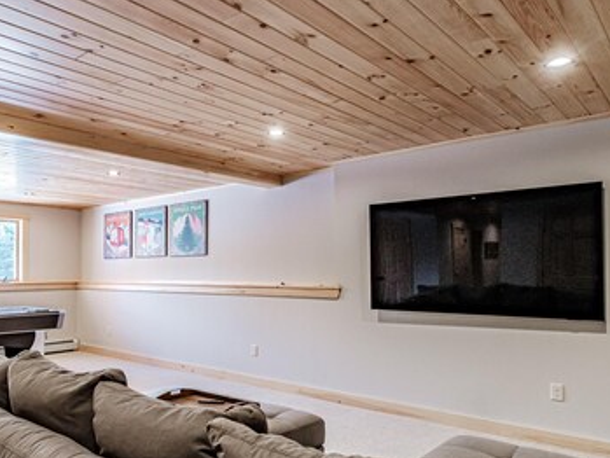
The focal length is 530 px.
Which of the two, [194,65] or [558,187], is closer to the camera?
[194,65]

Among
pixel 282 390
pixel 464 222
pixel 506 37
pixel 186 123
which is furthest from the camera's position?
pixel 282 390

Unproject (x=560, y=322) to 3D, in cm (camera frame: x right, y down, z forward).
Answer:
(168, 64, 393)

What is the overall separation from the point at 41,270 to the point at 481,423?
5802 millimetres

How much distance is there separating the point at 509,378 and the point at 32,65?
146 inches

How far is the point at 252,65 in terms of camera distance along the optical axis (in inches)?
103

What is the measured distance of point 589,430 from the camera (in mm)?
3792

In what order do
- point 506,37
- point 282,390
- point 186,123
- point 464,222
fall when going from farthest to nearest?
point 282,390
point 464,222
point 186,123
point 506,37

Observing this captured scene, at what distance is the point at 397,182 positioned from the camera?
15.3 ft

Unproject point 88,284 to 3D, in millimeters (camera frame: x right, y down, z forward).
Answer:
(-3138, 794, 7272)

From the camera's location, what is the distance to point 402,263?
14.9ft

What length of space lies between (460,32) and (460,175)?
6.78ft

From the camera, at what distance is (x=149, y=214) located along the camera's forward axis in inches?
260

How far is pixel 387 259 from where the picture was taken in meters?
4.62

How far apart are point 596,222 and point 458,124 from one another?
41.9 inches

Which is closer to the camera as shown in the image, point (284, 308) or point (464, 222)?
point (464, 222)

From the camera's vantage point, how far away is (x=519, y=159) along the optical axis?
13.6 feet

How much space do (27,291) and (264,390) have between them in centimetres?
379

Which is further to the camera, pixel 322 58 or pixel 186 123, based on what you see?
pixel 186 123

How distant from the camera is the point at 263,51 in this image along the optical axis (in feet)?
8.09

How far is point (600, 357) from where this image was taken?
3.80 meters

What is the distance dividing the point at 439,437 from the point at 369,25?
2883 mm

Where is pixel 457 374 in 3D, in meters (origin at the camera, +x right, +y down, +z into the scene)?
(1.12, 1.12, 4.27)
